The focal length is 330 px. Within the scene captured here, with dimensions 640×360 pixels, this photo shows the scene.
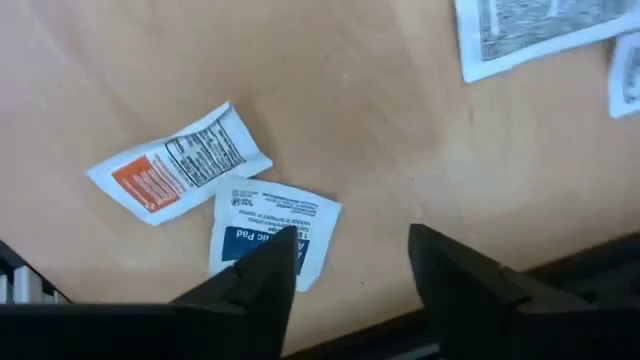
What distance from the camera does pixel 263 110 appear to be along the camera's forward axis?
0.372ft

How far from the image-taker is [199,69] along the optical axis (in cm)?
10.6

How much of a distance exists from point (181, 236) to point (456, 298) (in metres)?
0.108

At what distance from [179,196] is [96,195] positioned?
0.032 metres

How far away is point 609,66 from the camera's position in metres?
0.112

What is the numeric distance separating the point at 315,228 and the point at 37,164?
107 mm

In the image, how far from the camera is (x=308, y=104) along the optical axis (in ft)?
0.372

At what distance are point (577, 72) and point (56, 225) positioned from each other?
0.207 m

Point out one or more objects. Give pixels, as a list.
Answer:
- blue-printed white packet (266,235)

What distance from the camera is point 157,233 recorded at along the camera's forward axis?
13.3 cm

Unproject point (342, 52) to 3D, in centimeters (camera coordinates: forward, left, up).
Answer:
(10.6, -0.7, 4.3)

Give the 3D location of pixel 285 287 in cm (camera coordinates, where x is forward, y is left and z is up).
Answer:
(8.3, 0.9, -2.7)

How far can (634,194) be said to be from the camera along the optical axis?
13.7 centimetres

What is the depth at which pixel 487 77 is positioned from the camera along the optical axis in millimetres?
112

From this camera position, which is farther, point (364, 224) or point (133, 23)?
point (364, 224)

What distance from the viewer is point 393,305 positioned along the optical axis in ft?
0.522
